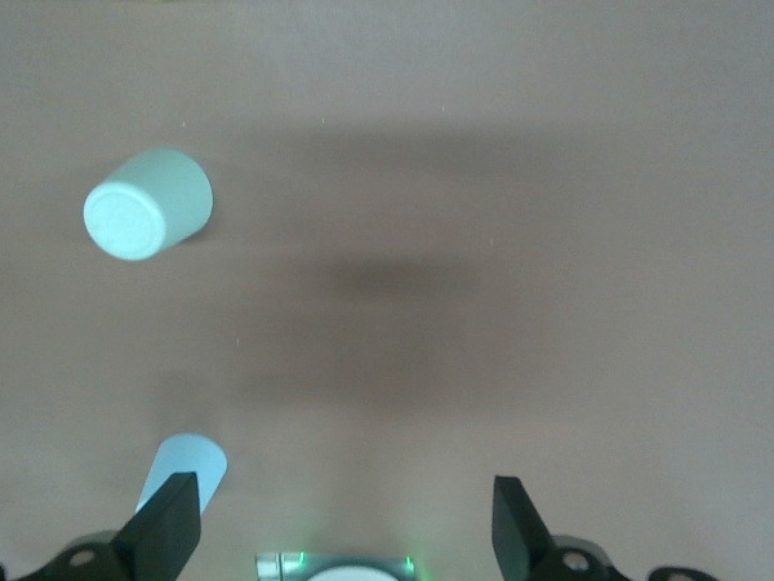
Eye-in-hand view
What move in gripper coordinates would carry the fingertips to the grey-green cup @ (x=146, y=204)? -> left 14.7 centimetres; up 10.7 centimetres; forward 18.6 centimetres
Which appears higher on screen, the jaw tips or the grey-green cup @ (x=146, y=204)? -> the grey-green cup @ (x=146, y=204)
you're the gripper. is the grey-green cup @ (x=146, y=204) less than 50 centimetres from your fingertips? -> yes
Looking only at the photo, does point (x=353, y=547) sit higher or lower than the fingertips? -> lower
